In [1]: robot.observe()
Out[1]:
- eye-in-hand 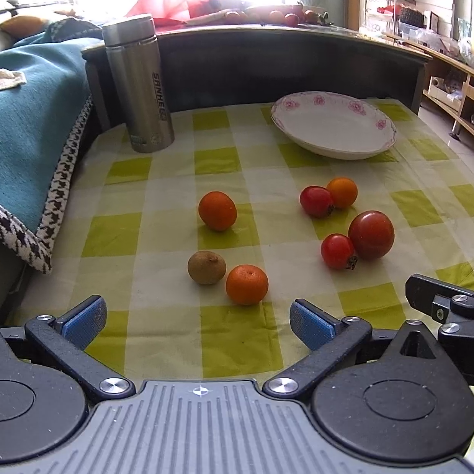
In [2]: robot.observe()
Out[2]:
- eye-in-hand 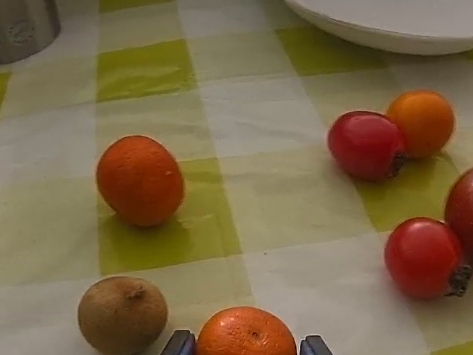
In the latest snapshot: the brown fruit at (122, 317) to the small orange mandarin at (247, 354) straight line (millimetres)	43
